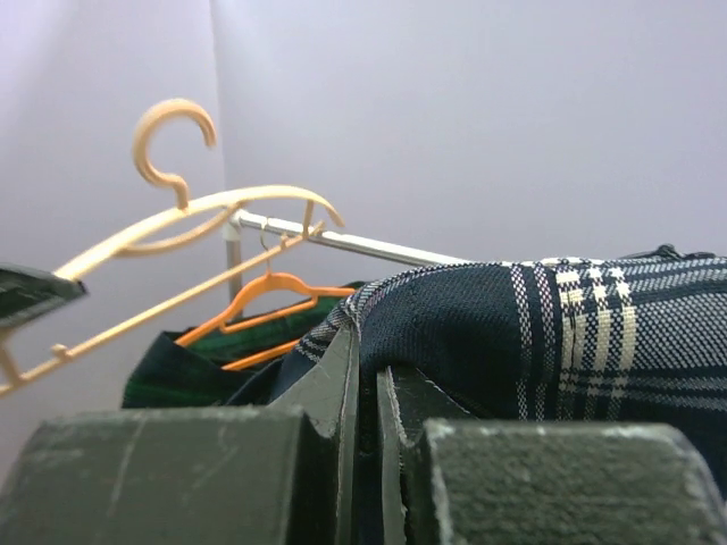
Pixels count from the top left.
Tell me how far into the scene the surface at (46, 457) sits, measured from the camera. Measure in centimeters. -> 3 centimeters
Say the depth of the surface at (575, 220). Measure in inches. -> 26 inches
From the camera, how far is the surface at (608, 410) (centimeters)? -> 10 centimeters
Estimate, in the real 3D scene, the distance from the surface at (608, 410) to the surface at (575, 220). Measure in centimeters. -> 61 centimeters
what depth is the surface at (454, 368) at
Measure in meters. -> 0.11 meters
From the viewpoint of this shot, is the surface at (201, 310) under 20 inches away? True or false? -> false
